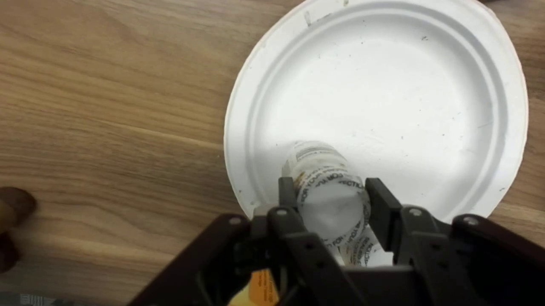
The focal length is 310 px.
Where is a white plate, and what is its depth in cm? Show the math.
Position in the image: (377, 77)
Endpoints: (227, 110), (527, 110)
Size in the image = 527 - 227 = 300 px
Real size ≈ 20.9 cm
Distance = focal length · real size / size in the image = 310 · 20.9 / 300 = 21.6 cm
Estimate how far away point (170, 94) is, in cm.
23.0
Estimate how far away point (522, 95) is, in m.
0.217
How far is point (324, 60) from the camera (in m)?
0.225
